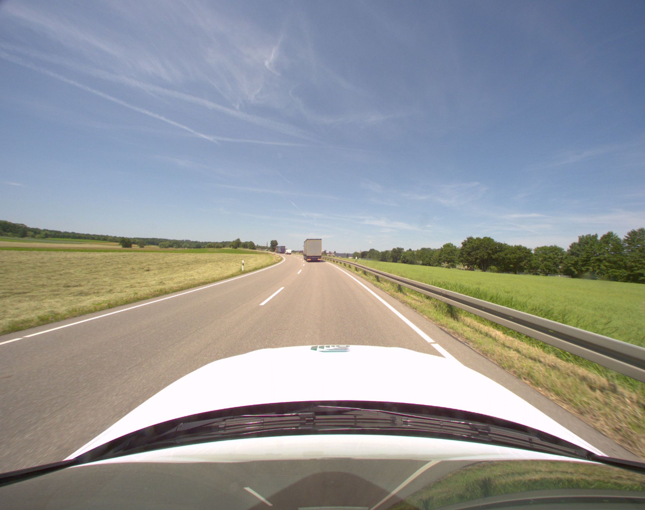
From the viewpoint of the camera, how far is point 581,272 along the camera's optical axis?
78.5 meters

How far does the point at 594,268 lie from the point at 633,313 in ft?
310

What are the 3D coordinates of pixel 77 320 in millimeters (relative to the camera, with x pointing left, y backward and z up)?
(6114, -5900, -1615)

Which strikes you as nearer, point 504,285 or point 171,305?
point 171,305

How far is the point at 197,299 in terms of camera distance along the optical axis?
864 cm

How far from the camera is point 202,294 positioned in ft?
30.9

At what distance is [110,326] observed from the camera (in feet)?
17.5

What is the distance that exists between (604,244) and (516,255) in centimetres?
2634

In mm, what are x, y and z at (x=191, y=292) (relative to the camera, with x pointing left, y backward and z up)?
(5653, -10048, -1601)

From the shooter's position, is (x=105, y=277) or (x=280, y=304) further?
(x=105, y=277)

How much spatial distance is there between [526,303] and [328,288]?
36.1 feet

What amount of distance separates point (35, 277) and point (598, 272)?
120313 millimetres

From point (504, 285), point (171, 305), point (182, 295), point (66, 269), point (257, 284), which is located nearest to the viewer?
point (171, 305)

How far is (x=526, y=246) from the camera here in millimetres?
77157

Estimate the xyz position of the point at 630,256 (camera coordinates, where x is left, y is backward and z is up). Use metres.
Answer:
(-83.69, -66.50, -0.86)

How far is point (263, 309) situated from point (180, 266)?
3669cm

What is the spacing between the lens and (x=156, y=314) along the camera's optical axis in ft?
21.0

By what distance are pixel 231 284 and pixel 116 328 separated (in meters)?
7.61

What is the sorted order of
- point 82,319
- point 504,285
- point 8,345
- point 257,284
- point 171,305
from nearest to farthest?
point 8,345
point 82,319
point 171,305
point 257,284
point 504,285

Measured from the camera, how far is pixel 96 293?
15503mm

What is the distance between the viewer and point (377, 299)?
25.9 feet

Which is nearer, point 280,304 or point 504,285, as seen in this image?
point 280,304

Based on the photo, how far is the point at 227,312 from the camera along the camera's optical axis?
651 centimetres
